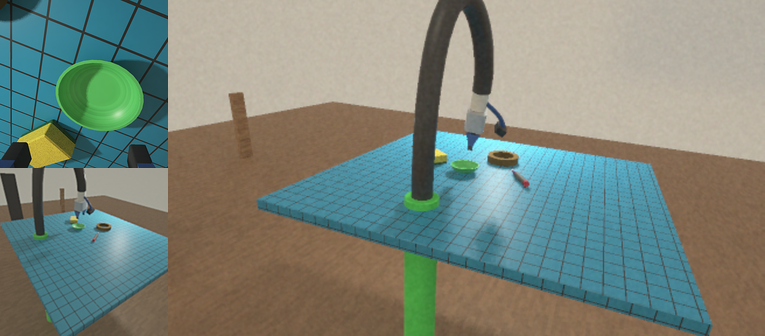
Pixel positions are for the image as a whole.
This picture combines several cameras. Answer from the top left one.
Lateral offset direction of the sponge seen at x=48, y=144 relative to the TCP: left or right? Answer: The answer is left.
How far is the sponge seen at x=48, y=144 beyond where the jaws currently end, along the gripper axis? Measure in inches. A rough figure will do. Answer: 3 in or so.
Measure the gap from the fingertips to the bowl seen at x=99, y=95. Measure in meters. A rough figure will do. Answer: 0.09 m away.
